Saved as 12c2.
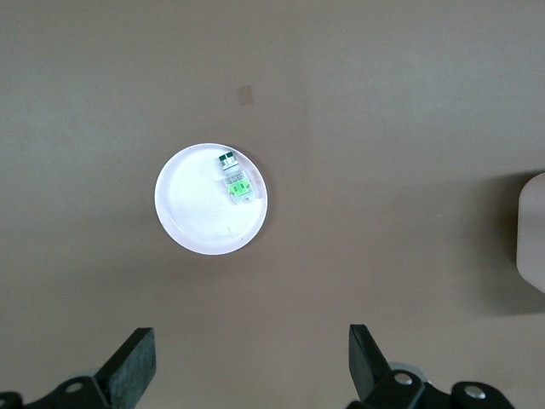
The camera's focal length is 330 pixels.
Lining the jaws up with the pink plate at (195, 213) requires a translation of 13 cm to the left and 2 cm up.
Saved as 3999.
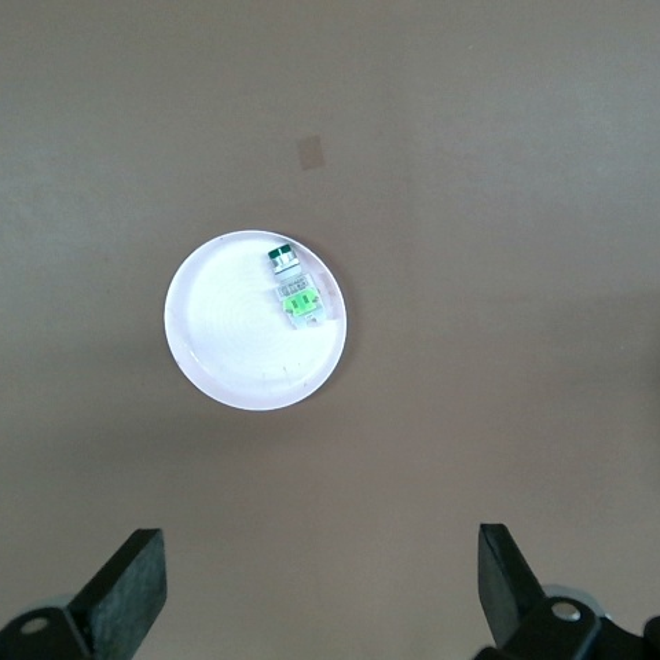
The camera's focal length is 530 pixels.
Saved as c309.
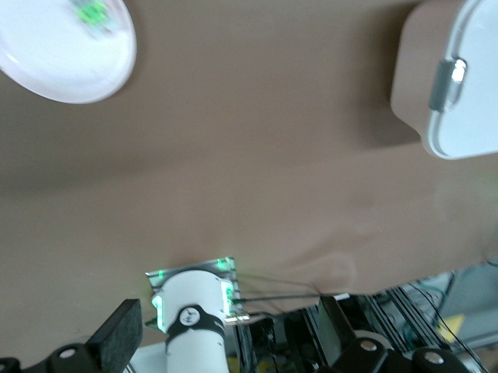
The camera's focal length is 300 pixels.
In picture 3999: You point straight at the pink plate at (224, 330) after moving 13 cm to the left and 3 cm up.
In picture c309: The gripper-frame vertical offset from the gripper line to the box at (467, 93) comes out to 17 cm up.
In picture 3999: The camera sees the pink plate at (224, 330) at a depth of 56 cm.
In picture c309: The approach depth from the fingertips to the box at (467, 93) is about 25 cm.
